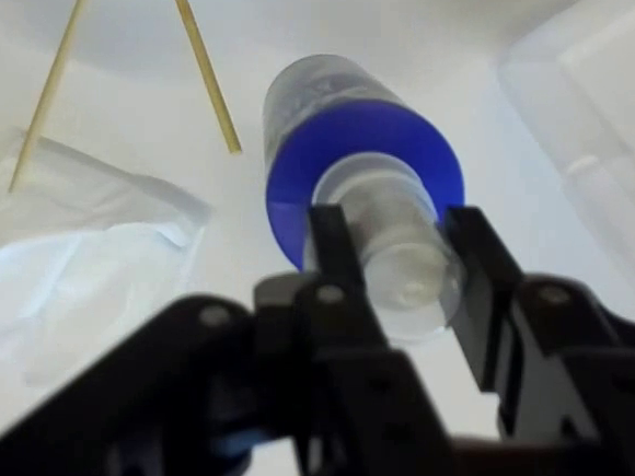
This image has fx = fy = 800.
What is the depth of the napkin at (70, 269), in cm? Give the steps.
True span ≈ 13.2 cm
Edge pixels: (25, 383), (112, 166)
Span in the image = sqrt((112 - 25)^2 + (383 - 166)^2) = 234 px
Depth = focal length * true span / span in the image = 800 * 13.2 / 234 = 45.1 cm
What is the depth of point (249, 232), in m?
0.417
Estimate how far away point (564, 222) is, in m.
0.395
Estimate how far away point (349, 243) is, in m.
0.150
